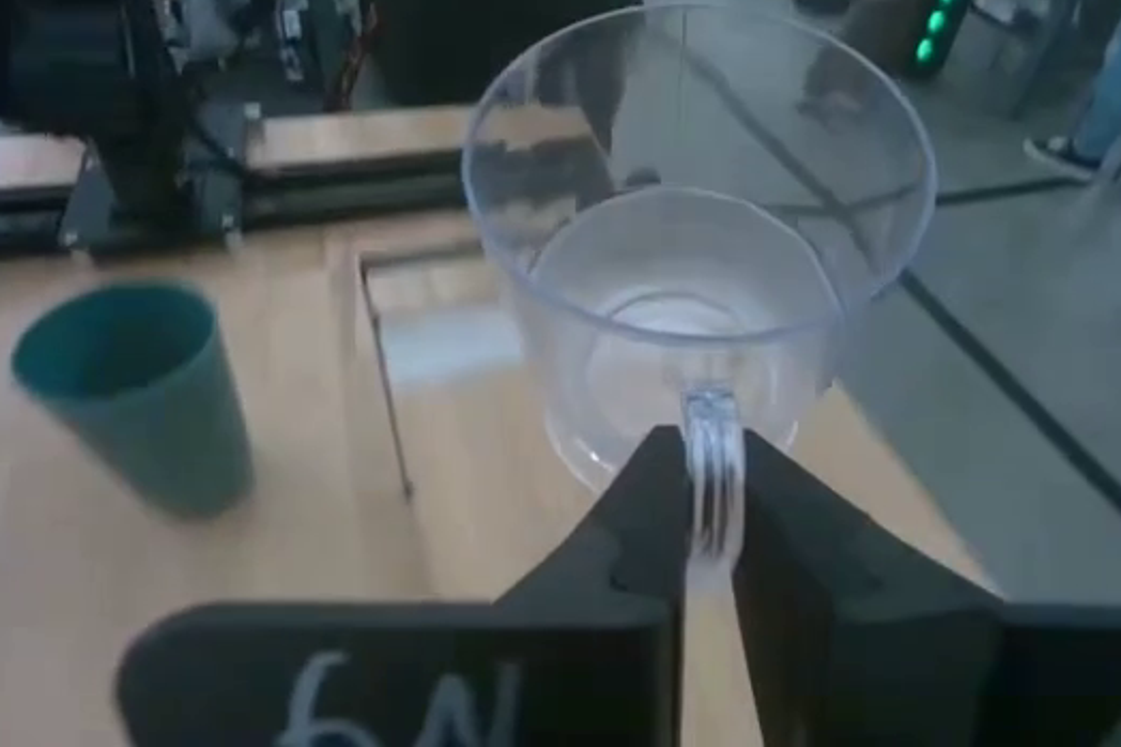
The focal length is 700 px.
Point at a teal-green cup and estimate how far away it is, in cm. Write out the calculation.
Pixel: (120, 360)
Edge pixels: (68, 300), (251, 468)
Size in pixels = sqrt((251 - 68)**2 + (468 - 300)**2) = 248 px
Actual size ~ 12.6 cm
Depth = focal length * actual size / size in pixels = 700 * 12.6 / 248 = 35.6 cm
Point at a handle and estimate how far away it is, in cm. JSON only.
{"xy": [715, 444], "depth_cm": 9.9}
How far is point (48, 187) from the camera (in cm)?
54.5
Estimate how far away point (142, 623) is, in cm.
35.6
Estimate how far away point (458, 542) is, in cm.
25.2
